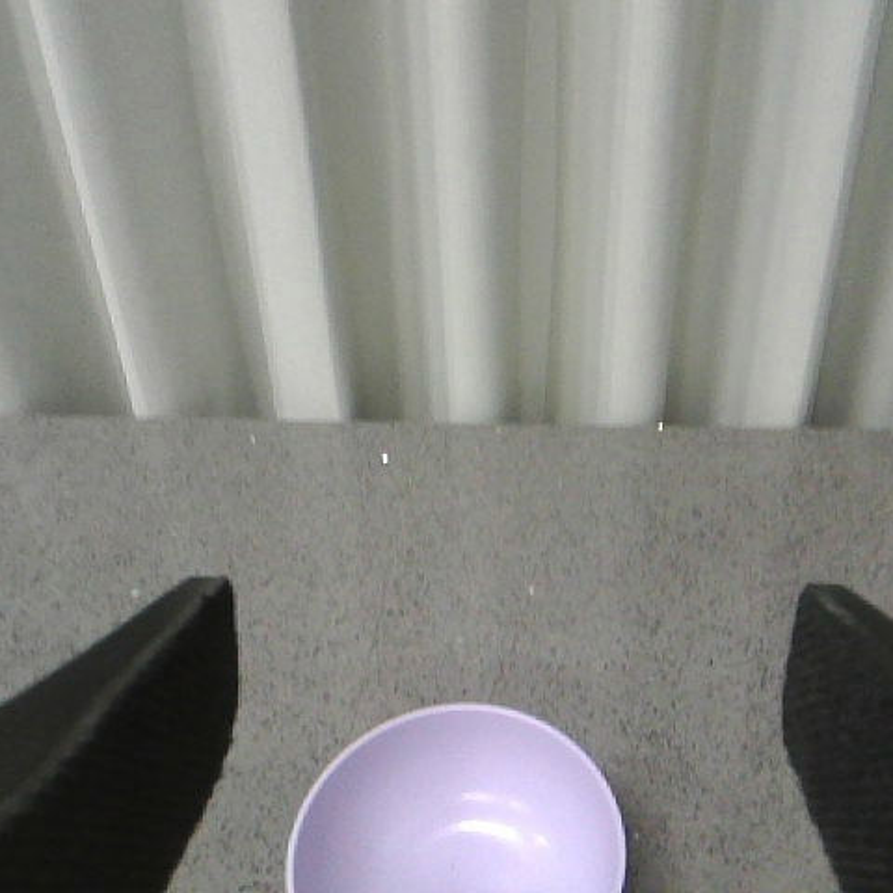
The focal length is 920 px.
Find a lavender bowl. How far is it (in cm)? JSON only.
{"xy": [456, 799], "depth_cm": 43.1}
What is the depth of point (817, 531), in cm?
63.3
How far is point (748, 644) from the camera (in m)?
0.544
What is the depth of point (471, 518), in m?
0.648
